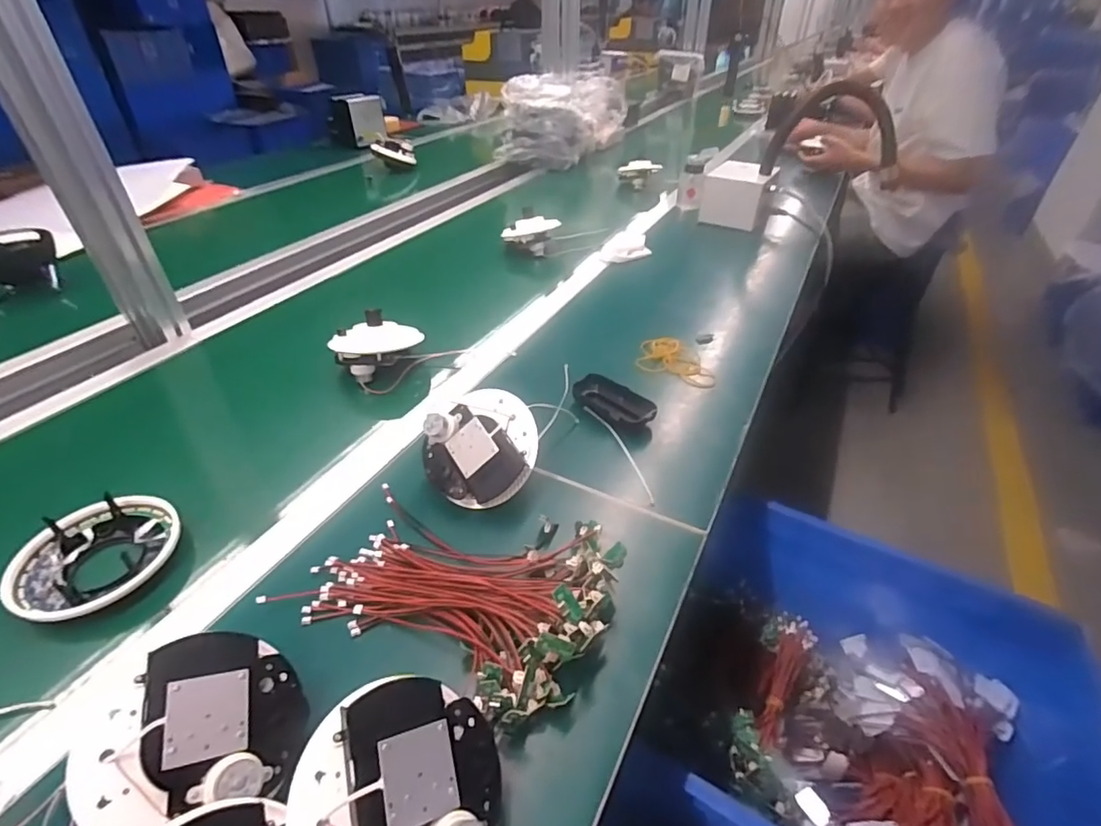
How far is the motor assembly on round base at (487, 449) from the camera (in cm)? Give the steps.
Opposite edges: (481, 389), (480, 509)
Real size ≈ 12.6 cm
Size in the image = √((481 − 480)² + (509 − 389)²) = 120 px
Focal length ≈ 540 px
Depth = focal length × real size ÷ size in the image = 540 × 12.6 ÷ 120 = 56.7 cm
